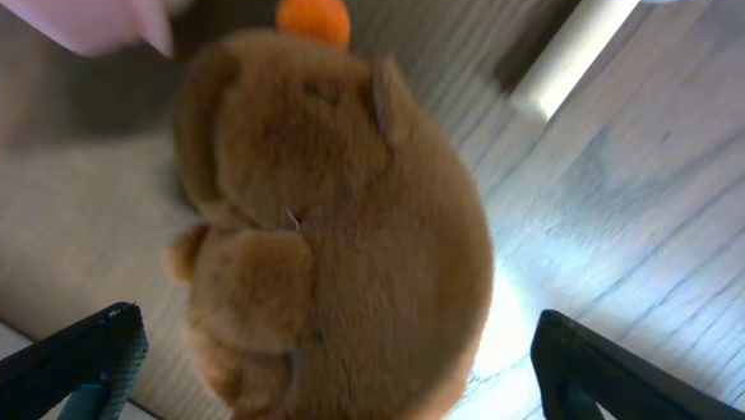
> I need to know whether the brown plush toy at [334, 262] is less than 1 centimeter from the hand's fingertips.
no
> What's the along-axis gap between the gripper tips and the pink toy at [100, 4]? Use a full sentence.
Depth-wise, along the approach, the pink toy at [100, 4] lies in front of the fingers by 4.4 centimeters.
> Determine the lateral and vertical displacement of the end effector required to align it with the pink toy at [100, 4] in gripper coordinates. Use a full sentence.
Aligning the claw with the pink toy at [100, 4] in the gripper's own frame takes 6.0 centimeters to the left and 7.0 centimeters up.
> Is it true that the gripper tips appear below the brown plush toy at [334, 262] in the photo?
Yes.
